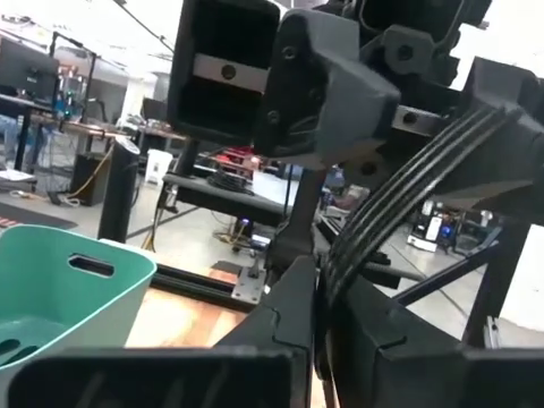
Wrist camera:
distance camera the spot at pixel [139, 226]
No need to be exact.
That's 3588 millimetres.
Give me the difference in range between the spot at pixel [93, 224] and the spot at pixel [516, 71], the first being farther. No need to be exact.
My estimate is 3408 millimetres.
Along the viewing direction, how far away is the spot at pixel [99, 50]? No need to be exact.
Approximately 4916 millimetres.
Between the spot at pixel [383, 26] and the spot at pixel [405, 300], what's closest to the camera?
The spot at pixel [383, 26] is closer.
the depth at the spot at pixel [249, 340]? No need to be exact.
60 millimetres, roughly.
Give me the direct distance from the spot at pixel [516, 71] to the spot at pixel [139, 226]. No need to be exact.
I get 3719 millimetres.
